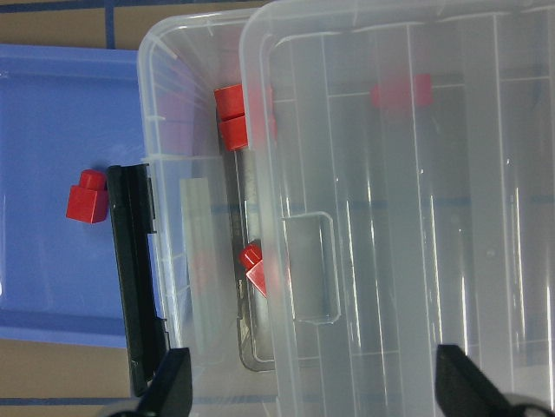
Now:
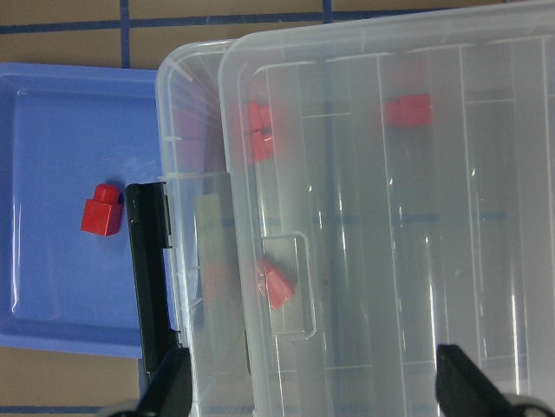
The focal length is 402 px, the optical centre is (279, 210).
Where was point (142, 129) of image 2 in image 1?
[129, 112]
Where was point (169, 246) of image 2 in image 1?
[153, 231]
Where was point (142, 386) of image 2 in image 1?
[130, 376]
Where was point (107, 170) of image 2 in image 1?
[93, 156]
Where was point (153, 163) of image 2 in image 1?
[141, 148]
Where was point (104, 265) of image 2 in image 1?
[92, 254]
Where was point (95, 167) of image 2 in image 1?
[81, 152]
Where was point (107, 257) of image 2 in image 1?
[94, 245]
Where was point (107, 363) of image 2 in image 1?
[97, 354]
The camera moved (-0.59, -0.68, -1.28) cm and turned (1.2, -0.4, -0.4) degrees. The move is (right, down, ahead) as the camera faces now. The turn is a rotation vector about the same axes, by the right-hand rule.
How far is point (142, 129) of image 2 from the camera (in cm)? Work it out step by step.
In image 1: (129, 112)
Lens distortion: small
Without the rotation = (129, 112) rotated by (-1.2, 0.4, 0.4) degrees = (134, 120)
Parallax in y = 120 − 129 = -9 px, too small to triangulate
Depth ≈ 47.9 cm
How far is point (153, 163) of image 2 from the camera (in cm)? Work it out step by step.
In image 1: (141, 148)
Lens distortion: small
Without the rotation = (141, 148) rotated by (-1.2, 0.4, 0.4) degrees = (145, 156)
Parallax in x = 145 − 153 = -8 px, too small to triangulate
Depth ≈ 48.2 cm
